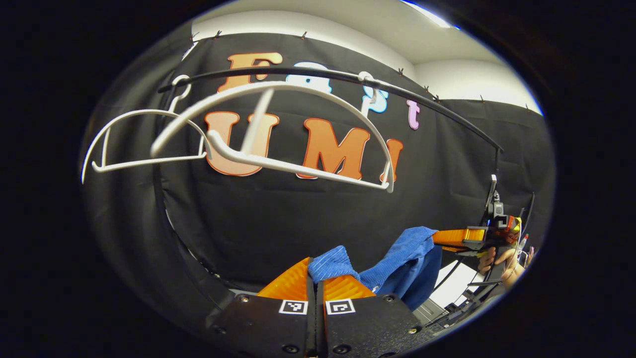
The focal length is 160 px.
larger camera distance the black rail located at column 347, row 77 or pixel column 430, row 173	pixel column 430, row 173
pixel column 359, row 252 distance from lens	40 inches
distance from camera to pixel column 208, row 187	24 inches
pixel column 308, row 224 depth	33 inches
pixel column 240, row 245 observed depth	30 inches
pixel column 398, row 134 depth	32 inches
